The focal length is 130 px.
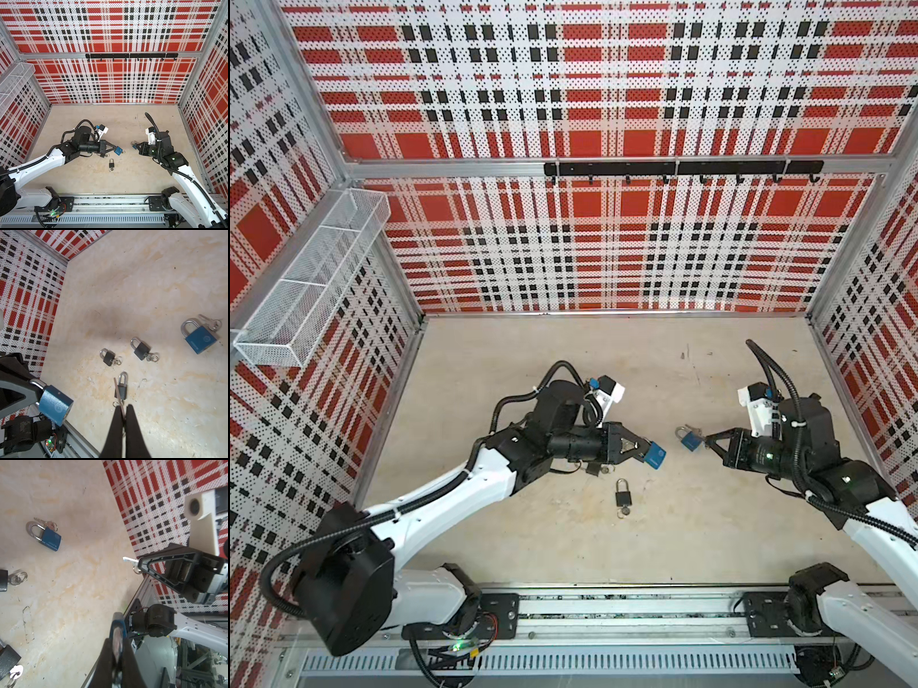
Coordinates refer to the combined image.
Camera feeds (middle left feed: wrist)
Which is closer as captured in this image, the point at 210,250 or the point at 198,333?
the point at 198,333

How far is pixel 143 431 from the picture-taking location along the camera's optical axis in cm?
27.1

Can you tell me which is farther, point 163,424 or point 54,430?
point 54,430

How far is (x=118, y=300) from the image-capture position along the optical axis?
0.404m

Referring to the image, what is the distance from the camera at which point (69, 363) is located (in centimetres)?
53.0

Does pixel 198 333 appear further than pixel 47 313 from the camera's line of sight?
No

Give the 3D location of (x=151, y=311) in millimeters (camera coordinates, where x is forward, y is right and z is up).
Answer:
(314, 94, 77)

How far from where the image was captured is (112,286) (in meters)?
0.438

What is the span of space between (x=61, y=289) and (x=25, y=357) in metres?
0.402

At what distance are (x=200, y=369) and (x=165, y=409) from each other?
100 millimetres

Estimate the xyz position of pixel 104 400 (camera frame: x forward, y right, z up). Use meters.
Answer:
(0.365, -0.027, -0.149)

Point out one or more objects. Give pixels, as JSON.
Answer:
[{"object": "key", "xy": [119, 393]}]

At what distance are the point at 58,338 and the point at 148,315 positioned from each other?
497 millimetres

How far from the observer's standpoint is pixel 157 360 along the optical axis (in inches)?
10.96

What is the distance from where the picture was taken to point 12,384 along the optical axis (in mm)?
159

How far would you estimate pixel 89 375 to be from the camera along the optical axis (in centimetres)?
43.1

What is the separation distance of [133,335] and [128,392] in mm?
134

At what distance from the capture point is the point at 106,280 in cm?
47.0
